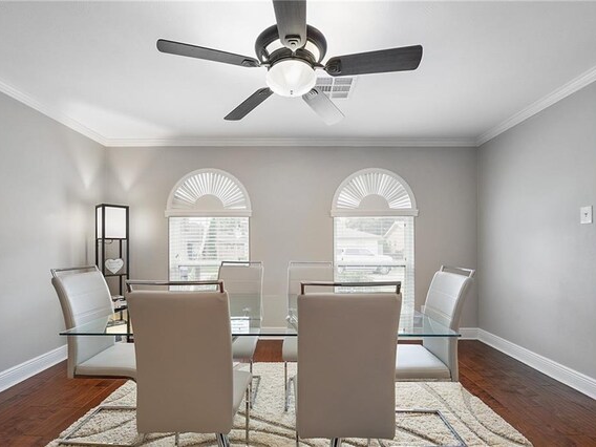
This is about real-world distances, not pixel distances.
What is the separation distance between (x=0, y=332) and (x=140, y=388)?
2095 mm

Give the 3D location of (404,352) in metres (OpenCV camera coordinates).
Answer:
(0.68, 0.82, 2.34)

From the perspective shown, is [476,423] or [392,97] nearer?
[476,423]

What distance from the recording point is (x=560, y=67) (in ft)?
8.86

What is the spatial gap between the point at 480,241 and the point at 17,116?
5.01 metres

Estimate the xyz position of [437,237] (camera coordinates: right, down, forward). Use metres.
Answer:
(1.73, 0.18, 4.54)

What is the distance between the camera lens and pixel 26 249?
316cm

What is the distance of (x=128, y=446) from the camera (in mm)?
2054

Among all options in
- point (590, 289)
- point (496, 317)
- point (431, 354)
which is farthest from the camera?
point (496, 317)

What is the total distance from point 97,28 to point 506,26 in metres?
2.42

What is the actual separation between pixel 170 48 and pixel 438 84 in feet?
7.01

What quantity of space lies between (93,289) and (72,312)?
31 cm

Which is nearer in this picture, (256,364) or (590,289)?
(590,289)

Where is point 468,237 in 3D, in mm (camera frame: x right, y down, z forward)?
(2125, 177, 4565)

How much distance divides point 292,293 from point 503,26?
96.7 inches

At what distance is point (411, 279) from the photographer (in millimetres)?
4542

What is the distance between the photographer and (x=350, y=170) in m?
4.55

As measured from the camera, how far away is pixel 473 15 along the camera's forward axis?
2.04 m

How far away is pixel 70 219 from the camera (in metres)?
3.82

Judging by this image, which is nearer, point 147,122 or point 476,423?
point 476,423

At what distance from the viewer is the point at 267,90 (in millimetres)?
2172

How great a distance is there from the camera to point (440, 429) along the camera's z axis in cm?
231

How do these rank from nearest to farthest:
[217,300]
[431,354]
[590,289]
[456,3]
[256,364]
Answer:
[217,300] < [456,3] < [431,354] < [590,289] < [256,364]
